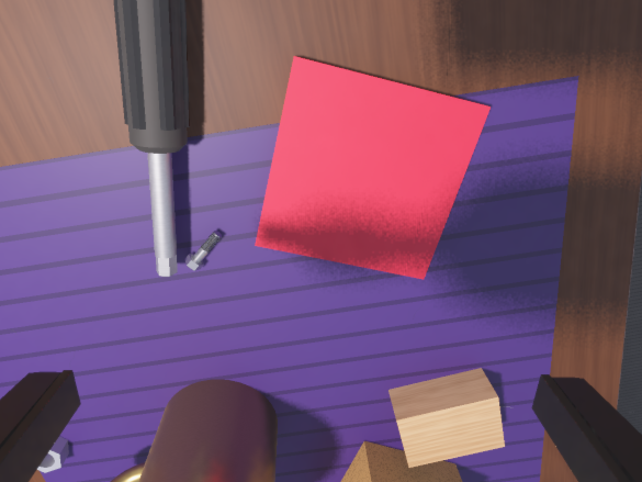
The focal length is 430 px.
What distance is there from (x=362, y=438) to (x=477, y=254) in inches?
5.45

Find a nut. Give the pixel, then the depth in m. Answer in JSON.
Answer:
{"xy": [56, 456], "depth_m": 0.249}

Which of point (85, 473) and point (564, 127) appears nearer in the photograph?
point (564, 127)

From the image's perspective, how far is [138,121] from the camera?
6.33 inches

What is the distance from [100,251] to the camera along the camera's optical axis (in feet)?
0.683

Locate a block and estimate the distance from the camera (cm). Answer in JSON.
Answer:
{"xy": [448, 417], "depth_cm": 23.5}

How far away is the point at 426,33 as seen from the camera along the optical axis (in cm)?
17.6

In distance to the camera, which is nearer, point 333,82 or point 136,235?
point 333,82

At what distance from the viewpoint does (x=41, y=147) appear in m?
0.186

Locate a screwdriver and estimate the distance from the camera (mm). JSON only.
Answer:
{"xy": [155, 86], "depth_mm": 157}

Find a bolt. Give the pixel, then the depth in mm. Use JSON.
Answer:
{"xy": [202, 251], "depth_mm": 204}

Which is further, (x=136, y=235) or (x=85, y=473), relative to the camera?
(x=85, y=473)

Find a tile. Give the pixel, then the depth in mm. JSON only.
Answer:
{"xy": [365, 169], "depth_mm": 191}

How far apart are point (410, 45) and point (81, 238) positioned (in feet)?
0.578

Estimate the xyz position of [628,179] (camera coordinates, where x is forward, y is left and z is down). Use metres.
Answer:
(0.208, -0.148, -0.030)

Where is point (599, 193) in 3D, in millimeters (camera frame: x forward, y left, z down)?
(210, -136, -23)

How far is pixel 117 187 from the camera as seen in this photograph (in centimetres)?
19.5

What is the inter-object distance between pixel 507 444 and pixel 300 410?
0.137 meters

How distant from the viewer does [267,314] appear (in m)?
0.228

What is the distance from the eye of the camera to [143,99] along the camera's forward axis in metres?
0.158

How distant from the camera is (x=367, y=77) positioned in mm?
175

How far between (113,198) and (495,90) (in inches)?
7.09
